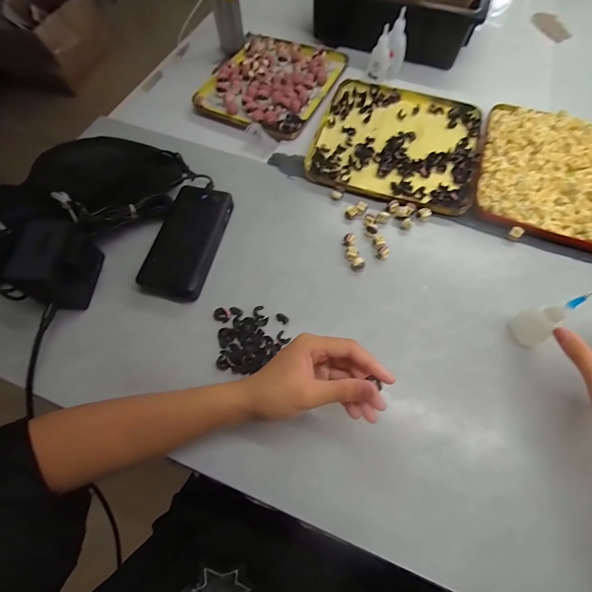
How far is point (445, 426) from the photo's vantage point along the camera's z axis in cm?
31.5

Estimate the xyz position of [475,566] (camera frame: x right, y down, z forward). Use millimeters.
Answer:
(154, 232, 266)

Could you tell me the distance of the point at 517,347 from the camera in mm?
352

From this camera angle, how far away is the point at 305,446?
0.301 meters

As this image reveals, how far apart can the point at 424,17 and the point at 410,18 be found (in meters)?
0.023

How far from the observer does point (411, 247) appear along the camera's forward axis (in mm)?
417

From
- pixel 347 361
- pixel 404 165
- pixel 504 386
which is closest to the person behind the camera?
pixel 347 361

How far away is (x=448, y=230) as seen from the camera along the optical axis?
0.430 metres

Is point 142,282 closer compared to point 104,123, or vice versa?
point 142,282

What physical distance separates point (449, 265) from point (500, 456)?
221 mm

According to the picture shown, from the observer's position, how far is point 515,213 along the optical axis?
1.356 feet

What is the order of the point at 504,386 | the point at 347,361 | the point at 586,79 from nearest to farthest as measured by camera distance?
the point at 347,361 → the point at 504,386 → the point at 586,79

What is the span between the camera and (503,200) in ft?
1.368

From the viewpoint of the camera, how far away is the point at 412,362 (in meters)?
0.344

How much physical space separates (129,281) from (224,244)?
0.122 meters

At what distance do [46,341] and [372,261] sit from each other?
39.2 centimetres

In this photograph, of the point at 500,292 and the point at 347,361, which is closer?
the point at 347,361

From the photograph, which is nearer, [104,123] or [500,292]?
[500,292]

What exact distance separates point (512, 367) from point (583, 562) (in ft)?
0.563

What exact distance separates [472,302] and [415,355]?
0.103 metres

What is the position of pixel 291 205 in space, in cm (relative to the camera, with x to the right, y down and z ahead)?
(-0.6, -12.4, 42.7)

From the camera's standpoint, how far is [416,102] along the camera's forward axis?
526mm

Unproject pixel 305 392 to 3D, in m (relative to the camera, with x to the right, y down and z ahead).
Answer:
(0.008, 0.078, 0.252)
